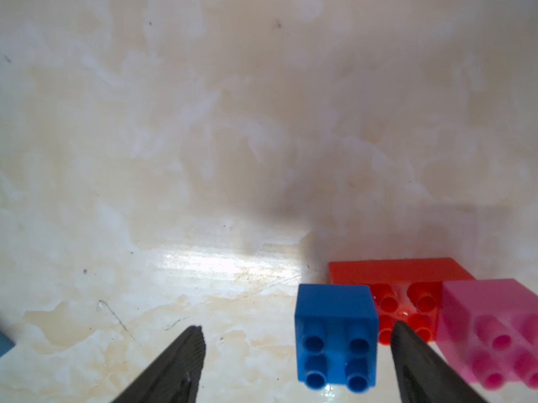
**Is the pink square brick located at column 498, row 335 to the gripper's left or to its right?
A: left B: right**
B

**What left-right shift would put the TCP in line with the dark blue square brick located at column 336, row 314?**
right: 1.4 cm

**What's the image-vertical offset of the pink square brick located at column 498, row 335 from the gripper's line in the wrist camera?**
up: 1.3 cm

